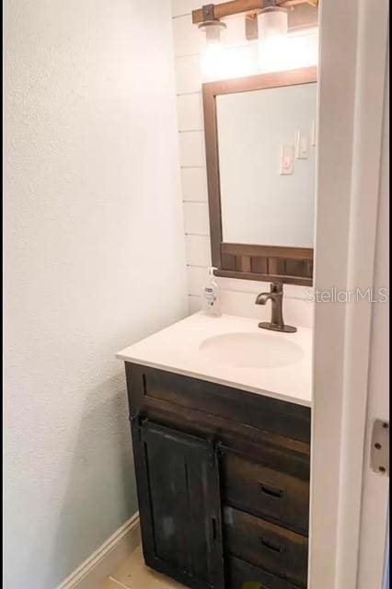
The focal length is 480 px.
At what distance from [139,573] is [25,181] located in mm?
1518

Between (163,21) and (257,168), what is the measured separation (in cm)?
65

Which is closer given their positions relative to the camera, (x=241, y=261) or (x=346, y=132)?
(x=346, y=132)

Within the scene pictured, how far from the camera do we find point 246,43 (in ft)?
5.64

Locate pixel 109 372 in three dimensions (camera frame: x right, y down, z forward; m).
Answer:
(-0.32, 0.29, 1.78)

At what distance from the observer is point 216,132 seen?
72.7 inches

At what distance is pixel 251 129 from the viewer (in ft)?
5.85

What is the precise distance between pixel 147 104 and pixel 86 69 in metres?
0.31

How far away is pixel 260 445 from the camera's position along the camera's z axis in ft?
4.70

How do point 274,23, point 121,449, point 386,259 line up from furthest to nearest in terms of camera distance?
1. point 121,449
2. point 274,23
3. point 386,259

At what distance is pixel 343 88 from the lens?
24.6 inches

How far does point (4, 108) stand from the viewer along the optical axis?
1.30 m

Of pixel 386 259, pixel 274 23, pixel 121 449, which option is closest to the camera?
pixel 386 259

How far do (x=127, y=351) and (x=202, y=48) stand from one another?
116 centimetres

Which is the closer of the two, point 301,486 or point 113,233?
point 301,486

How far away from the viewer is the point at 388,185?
24.0 inches

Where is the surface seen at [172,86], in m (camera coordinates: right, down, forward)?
(-0.09, -0.82, 1.88)

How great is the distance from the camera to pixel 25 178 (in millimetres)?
1387

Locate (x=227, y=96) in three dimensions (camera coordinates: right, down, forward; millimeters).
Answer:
(118, -740, 1792)

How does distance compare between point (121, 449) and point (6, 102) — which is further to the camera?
point (121, 449)

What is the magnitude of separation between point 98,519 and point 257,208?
1.32 m

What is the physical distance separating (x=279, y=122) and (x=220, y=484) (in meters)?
1.26

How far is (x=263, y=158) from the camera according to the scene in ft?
5.85
